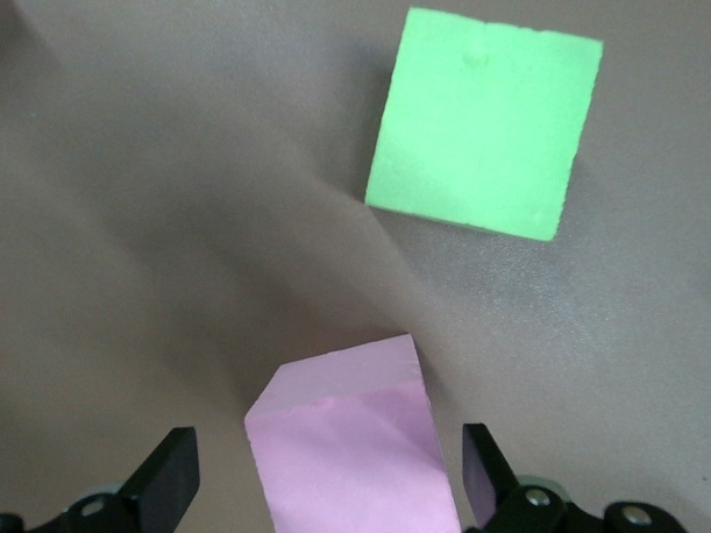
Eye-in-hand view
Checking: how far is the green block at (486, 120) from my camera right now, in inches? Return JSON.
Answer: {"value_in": 5.3}
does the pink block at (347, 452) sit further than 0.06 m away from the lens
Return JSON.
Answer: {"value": true}
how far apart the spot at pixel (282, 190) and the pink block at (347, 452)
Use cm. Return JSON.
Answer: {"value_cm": 11.2}
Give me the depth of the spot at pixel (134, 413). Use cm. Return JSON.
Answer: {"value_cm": 21.2}
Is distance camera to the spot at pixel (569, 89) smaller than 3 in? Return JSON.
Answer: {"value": false}
